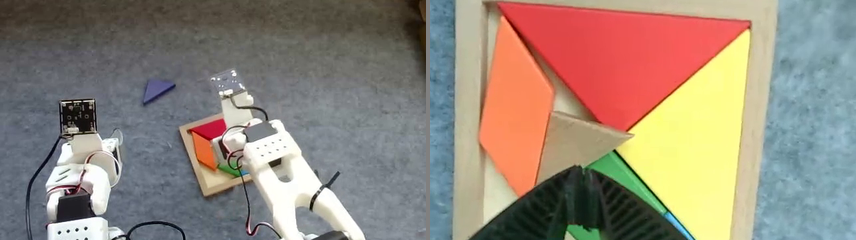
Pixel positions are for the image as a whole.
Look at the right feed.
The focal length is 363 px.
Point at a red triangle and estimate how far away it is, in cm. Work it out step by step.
Location: (615, 52)
Edges: (616, 127), (624, 12)
Size in the image = √((624 - 616)² + (127 - 12)²) = 115 px
Actual size ≈ 4.4 cm
Distance = focal length · actual size / size in the image = 363 · 4.4 / 115 = 13.9 cm
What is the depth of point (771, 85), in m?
0.149
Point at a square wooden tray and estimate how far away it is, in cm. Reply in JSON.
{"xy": [470, 116], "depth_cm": 14.5}
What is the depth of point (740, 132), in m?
0.142
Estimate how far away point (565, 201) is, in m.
0.110
